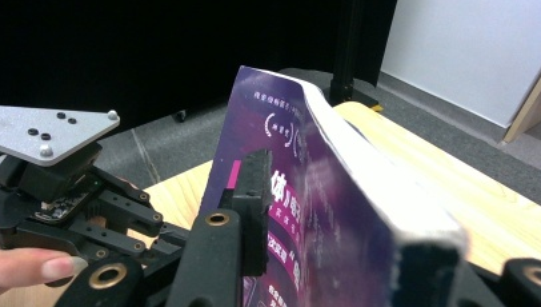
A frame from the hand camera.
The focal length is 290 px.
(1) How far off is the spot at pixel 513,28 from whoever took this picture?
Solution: Its depth is about 43.6 in.
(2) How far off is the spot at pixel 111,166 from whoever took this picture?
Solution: Its depth is about 52.7 in.
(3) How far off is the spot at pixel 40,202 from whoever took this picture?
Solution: Its depth is about 7.3 in.
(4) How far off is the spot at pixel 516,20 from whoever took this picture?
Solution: Its depth is about 42.9 in.
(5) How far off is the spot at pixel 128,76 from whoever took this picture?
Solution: Its depth is about 47.9 in.
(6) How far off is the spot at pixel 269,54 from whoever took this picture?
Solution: Its depth is about 61.8 in.
